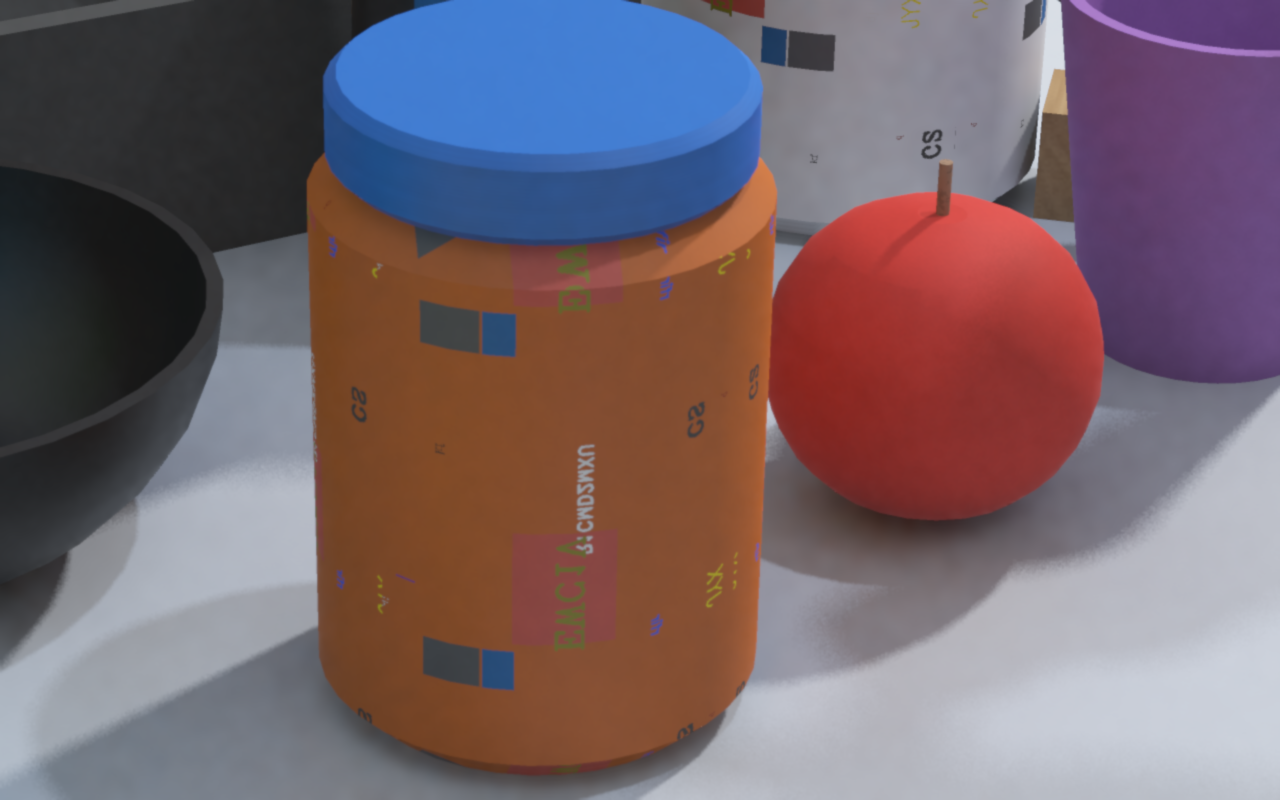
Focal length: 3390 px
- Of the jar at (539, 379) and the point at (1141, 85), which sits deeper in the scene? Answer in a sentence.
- I'd go with the point at (1141, 85).
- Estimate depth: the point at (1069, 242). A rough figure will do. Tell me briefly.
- Roughly 74 cm.
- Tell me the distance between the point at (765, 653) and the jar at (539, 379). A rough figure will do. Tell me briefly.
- Close to 10 cm.
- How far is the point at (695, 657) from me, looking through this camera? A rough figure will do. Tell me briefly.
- Roughly 55 cm.
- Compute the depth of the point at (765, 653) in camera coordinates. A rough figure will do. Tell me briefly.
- Roughly 59 cm from the viewpoint.
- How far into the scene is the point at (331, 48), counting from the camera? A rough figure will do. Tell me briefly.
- Approximately 72 cm.
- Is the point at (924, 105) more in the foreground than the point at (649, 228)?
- no
